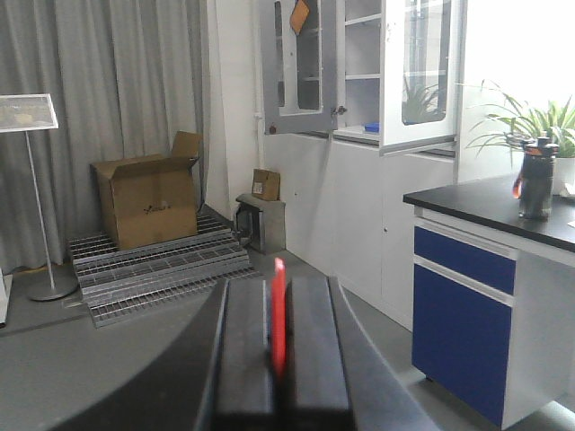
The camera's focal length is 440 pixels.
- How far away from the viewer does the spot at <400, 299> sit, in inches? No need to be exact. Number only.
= 82
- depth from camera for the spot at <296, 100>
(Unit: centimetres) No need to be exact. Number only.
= 228
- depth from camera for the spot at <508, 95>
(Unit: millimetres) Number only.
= 1552
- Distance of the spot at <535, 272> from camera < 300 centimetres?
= yes
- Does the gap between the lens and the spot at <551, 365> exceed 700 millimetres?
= yes
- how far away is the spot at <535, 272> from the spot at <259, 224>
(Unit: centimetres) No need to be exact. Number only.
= 191
